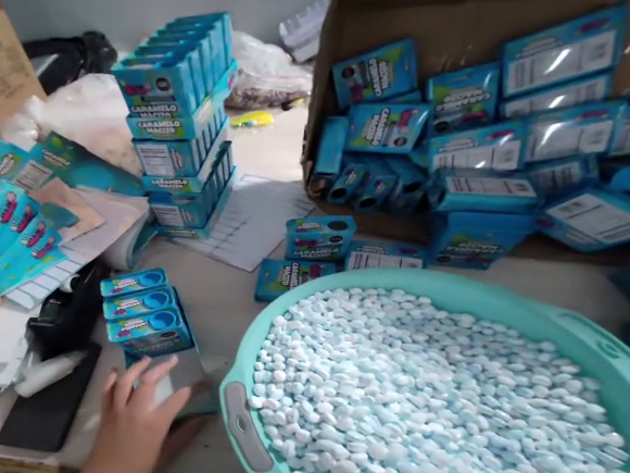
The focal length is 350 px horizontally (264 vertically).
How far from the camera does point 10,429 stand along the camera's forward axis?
269mm

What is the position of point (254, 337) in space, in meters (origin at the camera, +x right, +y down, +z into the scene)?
(-0.054, 0.127, 0.316)

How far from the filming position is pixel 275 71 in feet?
2.707

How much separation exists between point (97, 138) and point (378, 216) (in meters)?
0.482

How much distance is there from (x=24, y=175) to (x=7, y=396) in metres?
0.454

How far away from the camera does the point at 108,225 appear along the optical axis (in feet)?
1.481

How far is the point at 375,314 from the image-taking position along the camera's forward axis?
0.383 metres

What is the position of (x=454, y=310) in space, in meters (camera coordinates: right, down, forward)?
(0.139, 0.107, 0.422)

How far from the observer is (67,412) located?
29.6 cm

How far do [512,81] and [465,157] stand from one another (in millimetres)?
119

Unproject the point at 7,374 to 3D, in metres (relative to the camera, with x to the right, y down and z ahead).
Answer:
(-0.337, 0.202, 0.281)

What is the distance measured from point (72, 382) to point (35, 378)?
0.044m

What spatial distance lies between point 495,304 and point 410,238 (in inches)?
6.43

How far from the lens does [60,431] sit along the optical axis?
0.919 ft

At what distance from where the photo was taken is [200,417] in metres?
0.312

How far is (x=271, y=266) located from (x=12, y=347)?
0.352 meters

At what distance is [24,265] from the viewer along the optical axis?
1.157ft

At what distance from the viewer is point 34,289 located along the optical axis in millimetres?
350
